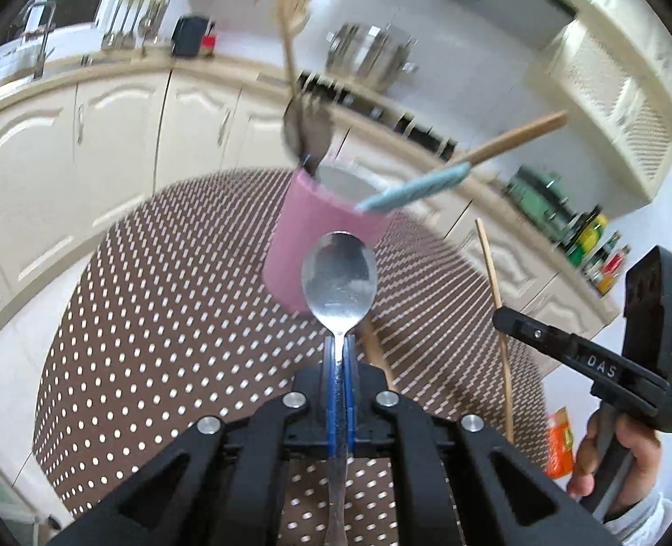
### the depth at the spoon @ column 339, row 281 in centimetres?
14.1 centimeters.

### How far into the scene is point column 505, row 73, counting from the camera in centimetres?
79.8 centimeters.

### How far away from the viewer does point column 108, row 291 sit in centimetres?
15.6 centimeters.

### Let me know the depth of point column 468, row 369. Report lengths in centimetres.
25.7 centimeters.

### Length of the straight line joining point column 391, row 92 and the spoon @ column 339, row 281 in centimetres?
126.0 centimeters.

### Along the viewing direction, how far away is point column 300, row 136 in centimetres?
16.7 centimeters.

